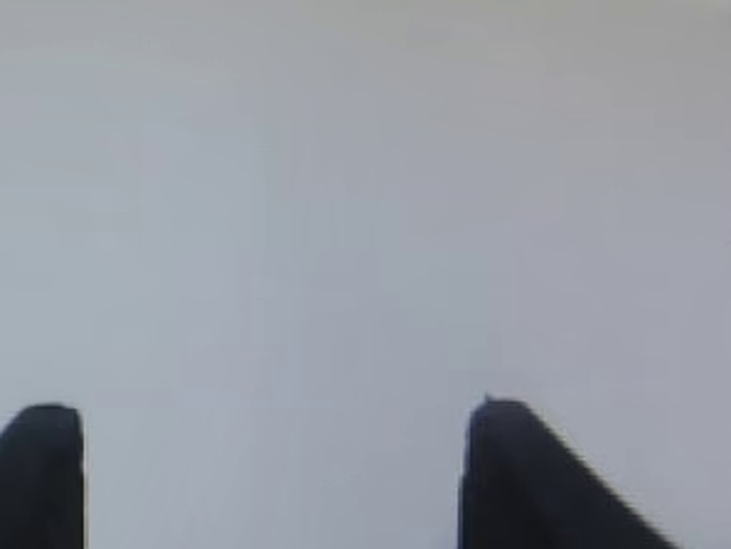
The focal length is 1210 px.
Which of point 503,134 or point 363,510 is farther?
point 503,134

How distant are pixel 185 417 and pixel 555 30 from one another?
236 millimetres

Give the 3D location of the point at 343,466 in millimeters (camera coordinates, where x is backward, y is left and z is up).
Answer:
(-403, 8, -62)

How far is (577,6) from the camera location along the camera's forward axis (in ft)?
1.730

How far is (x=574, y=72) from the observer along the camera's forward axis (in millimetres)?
507

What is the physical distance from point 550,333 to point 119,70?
19.4 cm

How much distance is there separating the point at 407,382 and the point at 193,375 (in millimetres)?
73

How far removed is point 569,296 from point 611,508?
357 mm

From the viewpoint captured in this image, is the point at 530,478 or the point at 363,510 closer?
the point at 530,478

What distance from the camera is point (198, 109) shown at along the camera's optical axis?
46.7cm

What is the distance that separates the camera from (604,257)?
1.519 feet

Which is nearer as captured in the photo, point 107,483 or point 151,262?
point 107,483

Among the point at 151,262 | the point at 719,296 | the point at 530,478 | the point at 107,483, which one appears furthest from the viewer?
the point at 719,296

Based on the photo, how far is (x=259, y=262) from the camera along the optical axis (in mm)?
437

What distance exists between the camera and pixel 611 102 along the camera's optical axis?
503 mm

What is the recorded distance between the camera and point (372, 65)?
1.616 feet

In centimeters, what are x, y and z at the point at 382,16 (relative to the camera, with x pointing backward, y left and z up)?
(-50.8, -0.8, 10.9)

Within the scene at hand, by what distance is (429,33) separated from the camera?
506 mm

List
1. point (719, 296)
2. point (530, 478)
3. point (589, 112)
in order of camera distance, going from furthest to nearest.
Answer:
point (589, 112), point (719, 296), point (530, 478)

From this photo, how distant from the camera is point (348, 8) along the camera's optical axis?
19.92 inches

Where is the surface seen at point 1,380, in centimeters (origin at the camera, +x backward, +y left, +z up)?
(-39.7, 12.1, -3.5)

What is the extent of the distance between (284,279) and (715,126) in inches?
7.63

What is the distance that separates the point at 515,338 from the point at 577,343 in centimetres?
2.2
